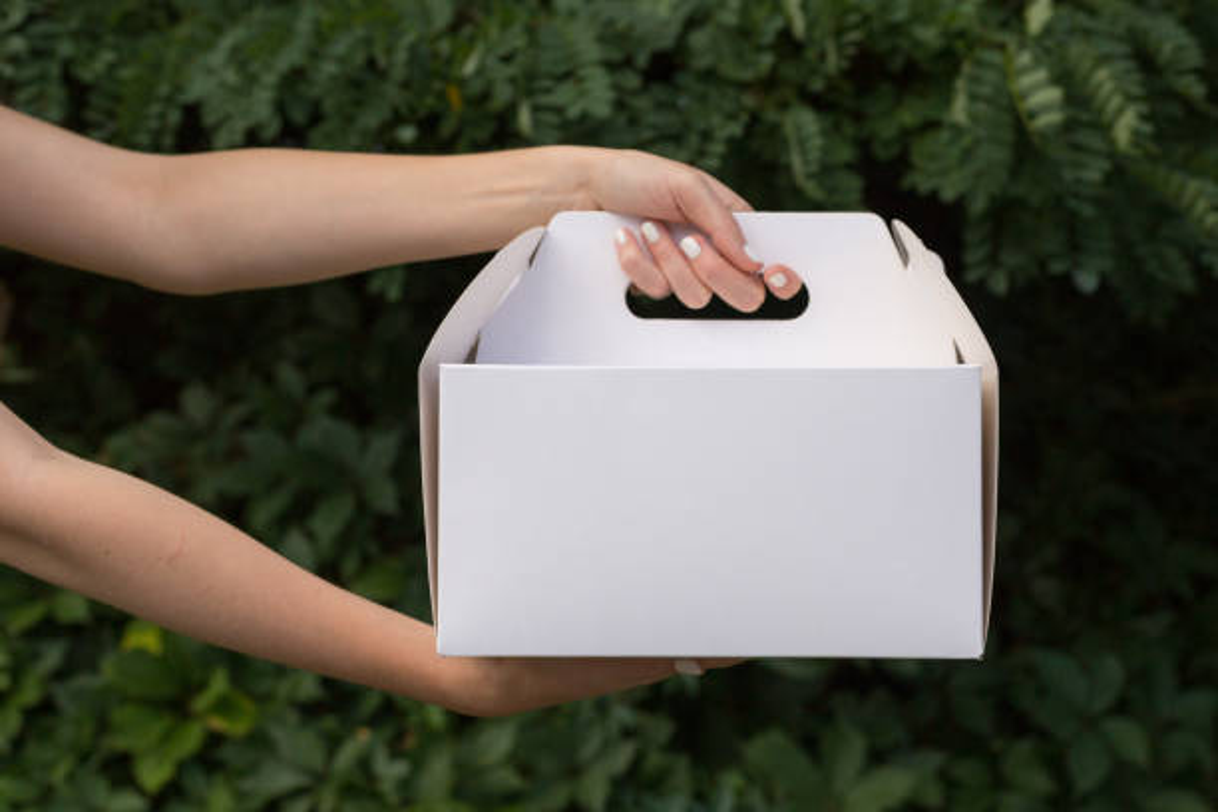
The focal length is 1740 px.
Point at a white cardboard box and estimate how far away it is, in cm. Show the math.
Pixel: (711, 456)
Edges: (424, 460), (994, 452)
Span in pixels = sqrt((994 - 424)^2 + (460 - 452)^2) = 570 px
Physical span: about 27.5 cm
Distance from the camera = focal length * physical span / span in pixels = 1740 * 27.5 / 570 = 83.9 cm
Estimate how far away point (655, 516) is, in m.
0.84
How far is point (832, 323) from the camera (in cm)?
100.2
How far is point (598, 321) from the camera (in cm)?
101.0
